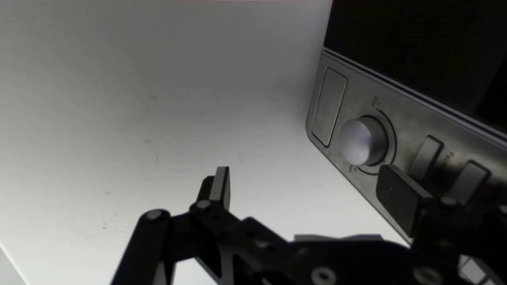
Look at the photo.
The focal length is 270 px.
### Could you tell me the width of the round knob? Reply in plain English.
Close to 0.03 m.

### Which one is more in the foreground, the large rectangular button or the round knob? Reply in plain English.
The round knob, it seems.

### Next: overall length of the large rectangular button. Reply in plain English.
It's about 0.06 m long.

